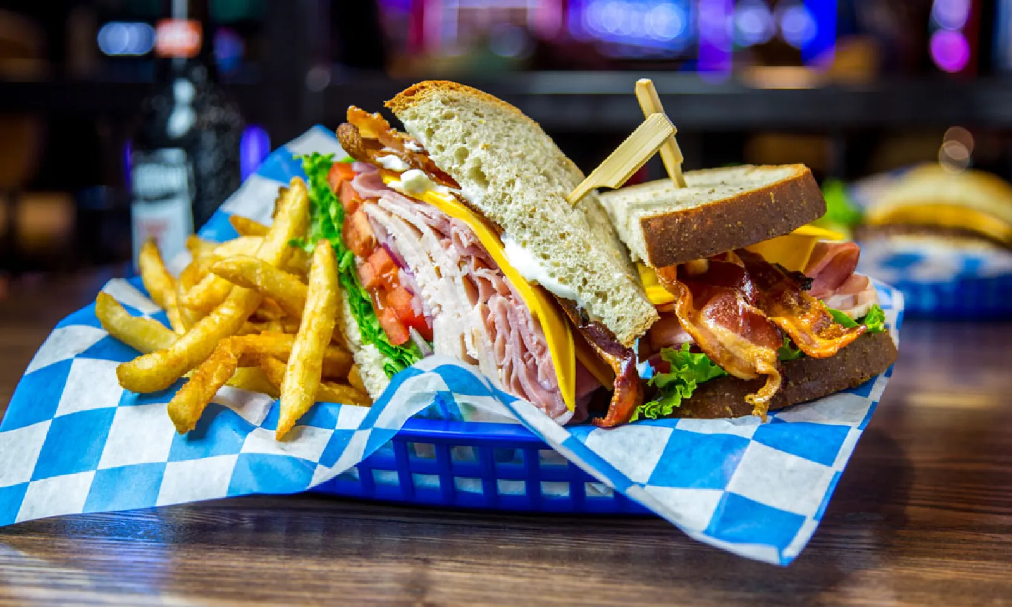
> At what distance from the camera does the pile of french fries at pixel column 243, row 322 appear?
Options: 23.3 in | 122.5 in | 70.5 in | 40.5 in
23.3 in
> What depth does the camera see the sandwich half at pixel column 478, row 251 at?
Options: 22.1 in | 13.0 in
22.1 in
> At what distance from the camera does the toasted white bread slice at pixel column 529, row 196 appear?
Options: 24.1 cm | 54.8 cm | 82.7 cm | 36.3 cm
54.8 cm
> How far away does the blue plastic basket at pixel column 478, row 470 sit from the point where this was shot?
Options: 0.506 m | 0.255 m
0.506 m
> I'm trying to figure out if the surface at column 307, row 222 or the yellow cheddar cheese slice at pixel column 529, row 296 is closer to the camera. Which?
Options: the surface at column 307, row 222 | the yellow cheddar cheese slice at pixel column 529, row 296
the yellow cheddar cheese slice at pixel column 529, row 296
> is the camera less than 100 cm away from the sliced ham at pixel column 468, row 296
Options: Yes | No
Yes
